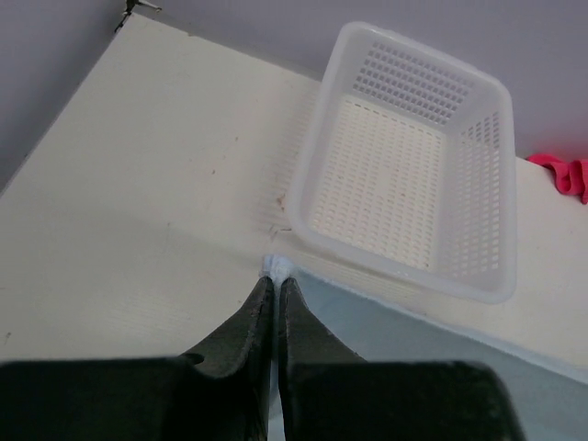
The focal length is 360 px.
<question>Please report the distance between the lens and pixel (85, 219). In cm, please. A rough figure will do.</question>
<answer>40</answer>
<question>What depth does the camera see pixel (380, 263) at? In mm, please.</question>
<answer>352</answer>
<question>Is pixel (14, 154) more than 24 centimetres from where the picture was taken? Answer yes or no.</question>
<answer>yes</answer>
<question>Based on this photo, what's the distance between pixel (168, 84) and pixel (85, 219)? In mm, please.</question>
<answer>221</answer>
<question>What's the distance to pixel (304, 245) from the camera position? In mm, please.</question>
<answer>452</answer>
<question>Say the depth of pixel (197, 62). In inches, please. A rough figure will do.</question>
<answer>21</answer>
